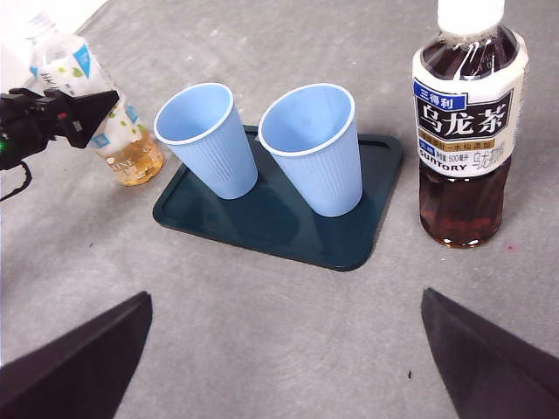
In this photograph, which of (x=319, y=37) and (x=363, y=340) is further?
(x=319, y=37)

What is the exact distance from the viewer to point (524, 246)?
321 millimetres

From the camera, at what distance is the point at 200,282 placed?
40.1cm

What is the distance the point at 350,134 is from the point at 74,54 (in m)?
0.284

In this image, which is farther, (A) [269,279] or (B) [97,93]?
(B) [97,93]

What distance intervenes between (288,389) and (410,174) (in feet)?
0.761

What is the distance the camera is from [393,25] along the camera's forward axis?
0.545 m

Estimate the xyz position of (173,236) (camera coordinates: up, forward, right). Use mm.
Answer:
(-33, 447, -128)

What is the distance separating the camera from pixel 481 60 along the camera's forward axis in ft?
0.666

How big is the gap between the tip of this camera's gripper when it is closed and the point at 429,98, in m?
0.158

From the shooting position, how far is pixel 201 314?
37.9cm

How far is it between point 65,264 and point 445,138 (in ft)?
1.471

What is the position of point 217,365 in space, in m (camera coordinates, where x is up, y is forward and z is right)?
(-0.137, 0.345, -0.061)

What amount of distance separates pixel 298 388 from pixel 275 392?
1.9 centimetres

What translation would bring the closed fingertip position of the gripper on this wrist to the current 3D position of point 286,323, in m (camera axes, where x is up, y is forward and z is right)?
(-0.072, 0.224, -0.001)

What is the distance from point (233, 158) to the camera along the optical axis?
0.399 m

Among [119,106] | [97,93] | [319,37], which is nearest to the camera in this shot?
[97,93]

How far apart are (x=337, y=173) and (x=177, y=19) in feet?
2.005

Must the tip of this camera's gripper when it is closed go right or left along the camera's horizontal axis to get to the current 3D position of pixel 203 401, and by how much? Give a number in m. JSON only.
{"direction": "left", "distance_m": 0.071}

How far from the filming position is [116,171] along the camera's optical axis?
1.631ft

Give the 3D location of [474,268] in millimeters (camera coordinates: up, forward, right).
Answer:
(-49, 324, 154)

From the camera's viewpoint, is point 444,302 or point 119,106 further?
point 119,106

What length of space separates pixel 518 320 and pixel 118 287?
0.380 meters

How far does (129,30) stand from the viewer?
81.3 cm

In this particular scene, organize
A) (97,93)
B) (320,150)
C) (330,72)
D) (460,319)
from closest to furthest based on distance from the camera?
(460,319) < (320,150) < (97,93) < (330,72)

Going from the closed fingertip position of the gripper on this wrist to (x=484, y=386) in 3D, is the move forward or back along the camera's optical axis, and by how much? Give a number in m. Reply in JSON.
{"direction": "back", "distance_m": 0.034}

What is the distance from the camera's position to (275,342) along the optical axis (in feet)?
1.116
